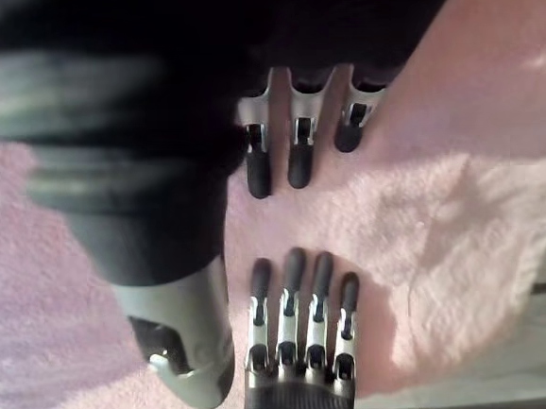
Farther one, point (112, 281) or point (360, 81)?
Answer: point (360, 81)
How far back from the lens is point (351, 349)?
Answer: 0.184 m
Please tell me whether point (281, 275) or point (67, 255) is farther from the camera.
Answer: point (281, 275)
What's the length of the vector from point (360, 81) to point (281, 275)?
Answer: 0.120 m
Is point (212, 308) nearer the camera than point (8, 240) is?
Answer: yes
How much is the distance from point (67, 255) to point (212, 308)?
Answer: 0.117 m
